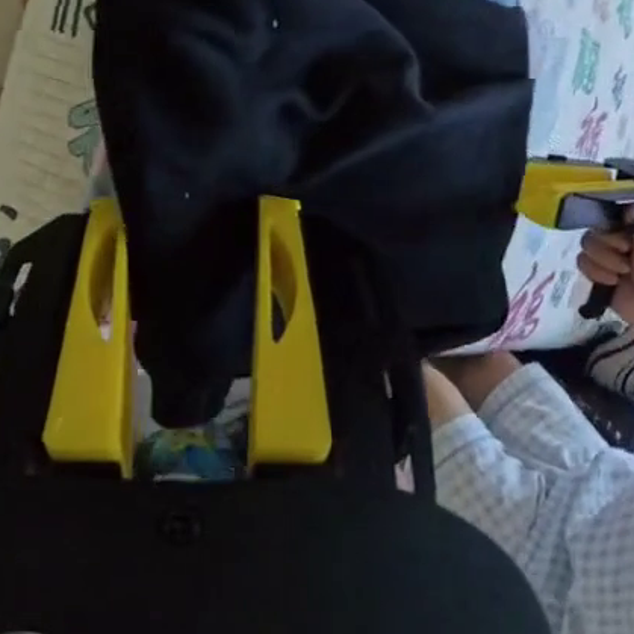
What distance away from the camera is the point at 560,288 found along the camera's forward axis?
2.663ft

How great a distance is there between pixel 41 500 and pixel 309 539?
3.7cm

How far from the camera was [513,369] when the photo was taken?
0.796 metres

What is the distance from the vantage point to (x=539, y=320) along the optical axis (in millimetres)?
824

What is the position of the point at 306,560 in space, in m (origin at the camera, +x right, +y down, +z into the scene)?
(0.001, 0.033, 0.055)

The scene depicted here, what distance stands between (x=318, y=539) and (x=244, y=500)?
1.1 centimetres

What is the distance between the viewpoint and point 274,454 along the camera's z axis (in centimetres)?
7.1

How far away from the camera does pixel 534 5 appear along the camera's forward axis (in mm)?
395

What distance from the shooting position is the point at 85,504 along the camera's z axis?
52 mm

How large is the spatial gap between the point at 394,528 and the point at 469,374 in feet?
2.646

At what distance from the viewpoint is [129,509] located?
0.175 feet

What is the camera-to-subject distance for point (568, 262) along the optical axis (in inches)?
30.50

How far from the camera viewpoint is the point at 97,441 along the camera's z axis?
6.4 cm

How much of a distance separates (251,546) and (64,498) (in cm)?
2.6

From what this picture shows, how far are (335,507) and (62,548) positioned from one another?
37 mm

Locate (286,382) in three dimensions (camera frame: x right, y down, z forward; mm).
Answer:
(-5, 12, 79)

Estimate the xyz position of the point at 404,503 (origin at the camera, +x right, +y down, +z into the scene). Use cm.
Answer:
(1.4, 2.8, 6.4)
